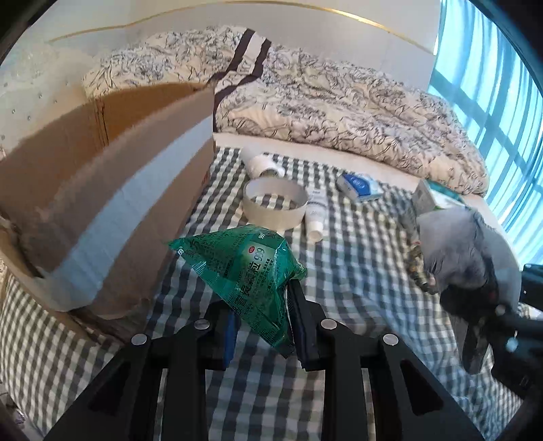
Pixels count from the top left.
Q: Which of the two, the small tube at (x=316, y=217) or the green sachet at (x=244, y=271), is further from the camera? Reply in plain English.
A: Between the small tube at (x=316, y=217) and the green sachet at (x=244, y=271), the object deeper in the scene is the small tube.
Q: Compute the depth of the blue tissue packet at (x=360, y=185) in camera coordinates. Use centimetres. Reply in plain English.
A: The range from the camera to the blue tissue packet at (x=360, y=185) is 30.6 cm.
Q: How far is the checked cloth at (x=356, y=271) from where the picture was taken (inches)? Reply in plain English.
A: The estimated depth of the checked cloth at (x=356, y=271) from the camera is 8.5 in.
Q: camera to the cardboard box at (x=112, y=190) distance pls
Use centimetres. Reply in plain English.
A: Relative to the camera, the cardboard box at (x=112, y=190) sits at a depth of 8.4 cm.
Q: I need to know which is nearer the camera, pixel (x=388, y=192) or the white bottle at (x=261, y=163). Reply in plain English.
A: In this photo, of pixel (x=388, y=192) and the white bottle at (x=261, y=163), the one closer to the camera is the white bottle at (x=261, y=163).
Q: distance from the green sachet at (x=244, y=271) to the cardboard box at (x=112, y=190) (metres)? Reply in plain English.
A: A string stretched from the green sachet at (x=244, y=271) to the cardboard box at (x=112, y=190) would measure 0.079 m.
